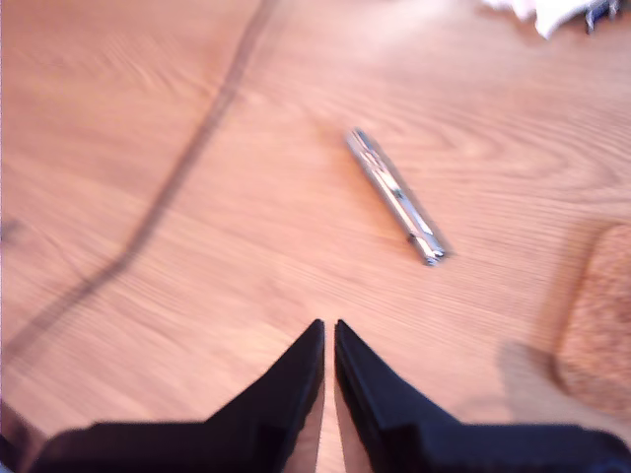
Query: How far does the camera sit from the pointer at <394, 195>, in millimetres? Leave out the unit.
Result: 305
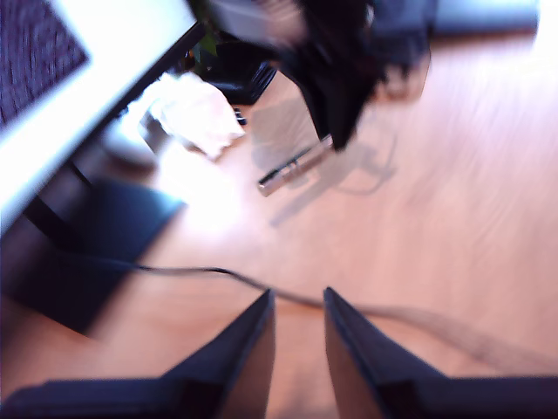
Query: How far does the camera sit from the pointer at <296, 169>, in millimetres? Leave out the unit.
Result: 302
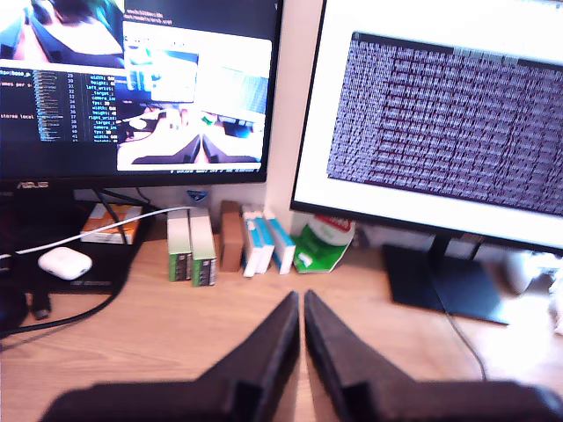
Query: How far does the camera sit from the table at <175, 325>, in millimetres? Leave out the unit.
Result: 510
